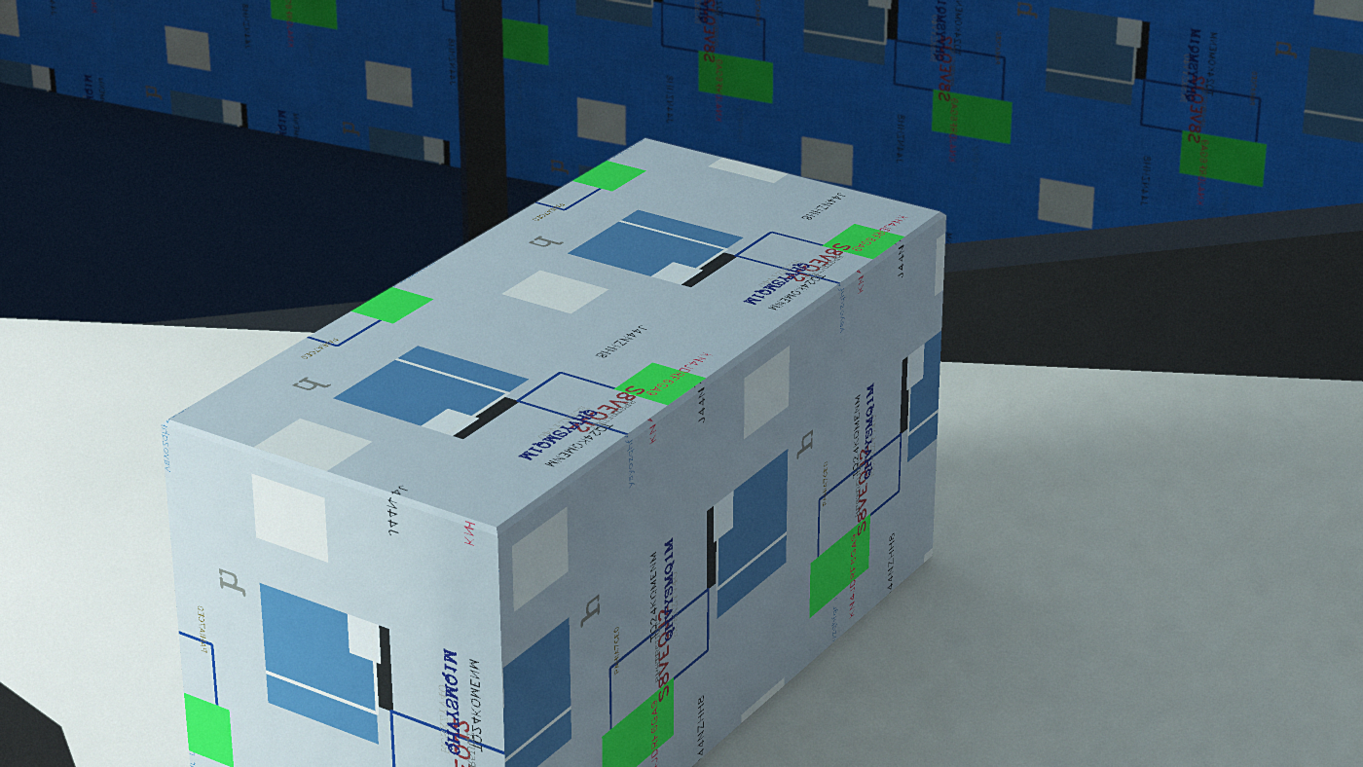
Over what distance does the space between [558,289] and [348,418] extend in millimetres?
54

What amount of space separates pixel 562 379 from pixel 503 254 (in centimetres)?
4.8

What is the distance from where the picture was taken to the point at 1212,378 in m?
0.642

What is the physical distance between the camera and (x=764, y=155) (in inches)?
143.74

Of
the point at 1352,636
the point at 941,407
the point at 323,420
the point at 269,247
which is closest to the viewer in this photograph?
the point at 323,420

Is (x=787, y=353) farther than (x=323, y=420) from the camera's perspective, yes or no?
Yes

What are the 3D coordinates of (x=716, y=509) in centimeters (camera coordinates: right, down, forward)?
(0.5, 2.0, 50.0)

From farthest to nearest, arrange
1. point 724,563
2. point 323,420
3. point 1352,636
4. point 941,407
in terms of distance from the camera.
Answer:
point 941,407
point 1352,636
point 724,563
point 323,420

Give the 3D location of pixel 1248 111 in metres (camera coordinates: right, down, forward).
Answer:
(0.607, -0.291, 3.373)

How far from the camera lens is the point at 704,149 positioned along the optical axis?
3.682m

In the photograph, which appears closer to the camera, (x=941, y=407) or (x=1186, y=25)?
(x=941, y=407)

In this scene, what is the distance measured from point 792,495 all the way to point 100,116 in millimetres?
3567

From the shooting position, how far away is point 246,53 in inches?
153.76

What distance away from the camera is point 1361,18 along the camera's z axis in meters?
3.276

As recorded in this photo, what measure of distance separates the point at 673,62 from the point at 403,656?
321.1 cm

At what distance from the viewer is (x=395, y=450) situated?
467 mm

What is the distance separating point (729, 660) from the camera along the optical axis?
51.7 centimetres

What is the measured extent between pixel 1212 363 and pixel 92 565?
509 mm

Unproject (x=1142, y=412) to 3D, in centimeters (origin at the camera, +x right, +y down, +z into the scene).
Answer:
(9.2, 0.6, 62.8)

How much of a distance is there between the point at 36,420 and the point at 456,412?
0.175 meters

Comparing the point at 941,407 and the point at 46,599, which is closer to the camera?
the point at 46,599

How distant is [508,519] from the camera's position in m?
0.449

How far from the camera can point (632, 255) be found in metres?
0.529
